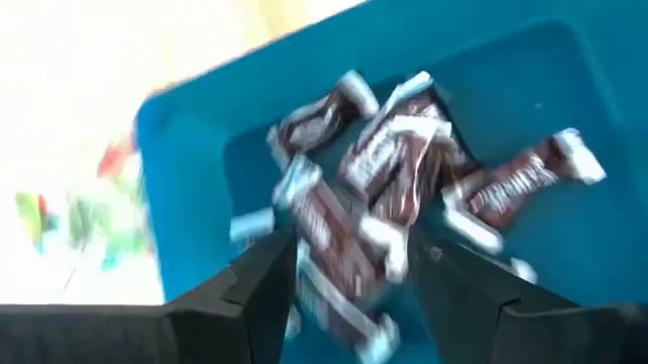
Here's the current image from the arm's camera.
### If this photo were mirrored top-to-bottom, would the dark red-brown candy bar at (316, 121) appear on the right or left of the chocolate bar at (484, 198)?
left

### A guess about which side of the dark red-brown candy bar at (316, 121) the chocolate bar at (484, 198) is on turned out correct. Which side was guessed, left or right?
right

### If the photo were rotated 90 degrees clockwise, which would be further left: the dark red-brown candy bar at (316, 121) or the chocolate bar at (484, 198)?
the chocolate bar

